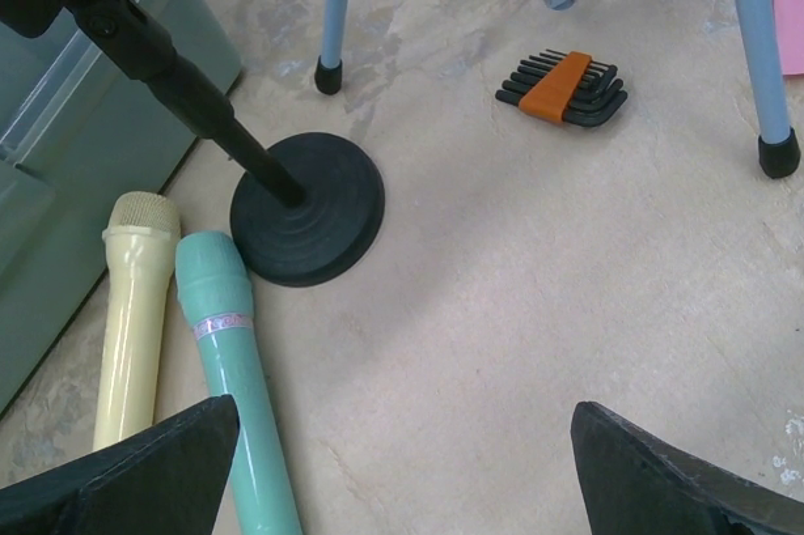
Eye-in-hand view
Question: Is 'go right' good advice for getting the gripper to the teal microphone at column 214, row 284, judging by the camera view? Return JSON.
Answer: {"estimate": "no"}

Question: If the left side of the image is trimmed away right up to the gripper, is the teal microphone at column 214, row 284 removed? Return JSON.
Answer: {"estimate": "yes"}

